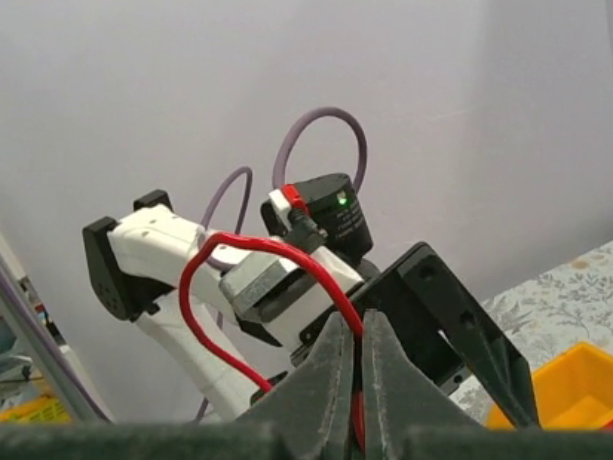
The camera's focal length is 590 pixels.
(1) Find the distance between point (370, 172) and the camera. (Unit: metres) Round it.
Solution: 0.95 m
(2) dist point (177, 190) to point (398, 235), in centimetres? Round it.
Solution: 37 cm
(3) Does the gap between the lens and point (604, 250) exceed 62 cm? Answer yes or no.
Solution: yes
